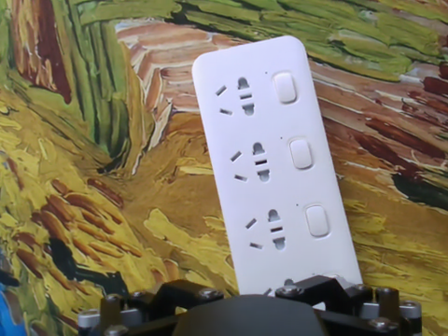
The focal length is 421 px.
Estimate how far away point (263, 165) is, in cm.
25.1
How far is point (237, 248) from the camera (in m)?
0.247
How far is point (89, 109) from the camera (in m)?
0.281
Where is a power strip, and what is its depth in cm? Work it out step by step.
Location: (273, 168)
Endpoints: (216, 183), (331, 157)
Span in the image = √((331 − 216)² + (183 − 157)²) = 118 px
Physical span ≈ 7.1 cm
Distance from the camera = focal length × physical span / span in the image = 421 × 7.1 / 118 = 25.3 cm
